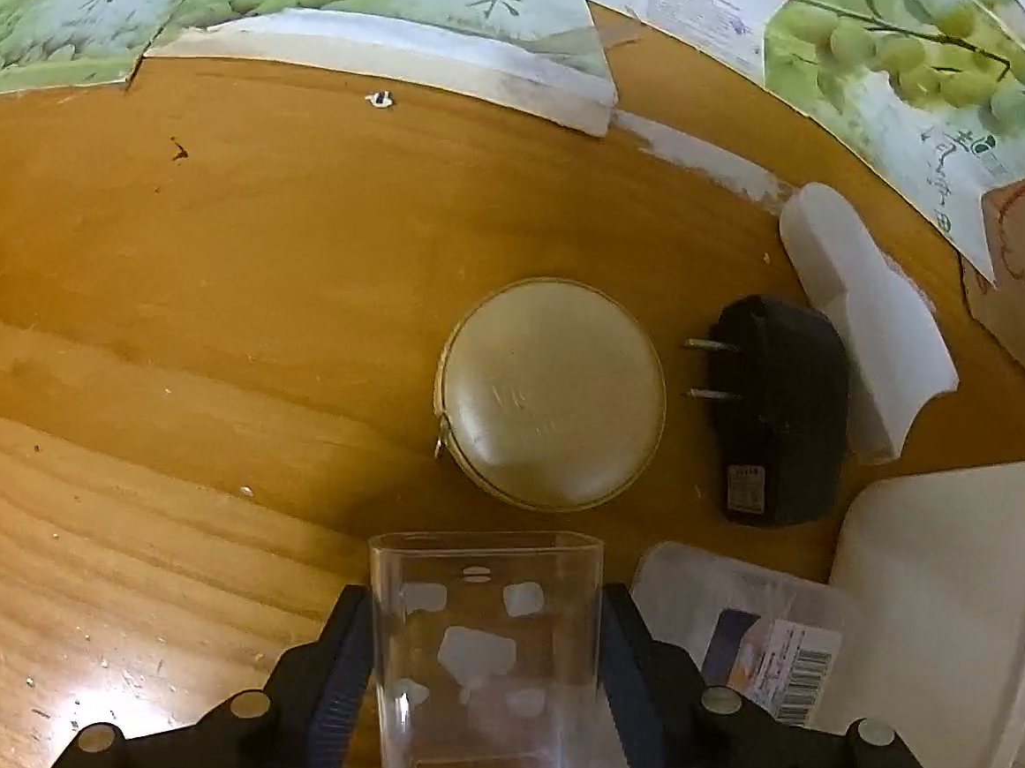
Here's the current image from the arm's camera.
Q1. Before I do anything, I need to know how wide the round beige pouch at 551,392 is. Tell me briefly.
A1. About 5.3 cm, judging by the image.

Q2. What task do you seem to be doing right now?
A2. Moving a clear plastic container

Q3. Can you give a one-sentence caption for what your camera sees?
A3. A gripper holds a clear plastic container over a cluttered wooden table.

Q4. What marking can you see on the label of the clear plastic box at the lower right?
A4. A barcode

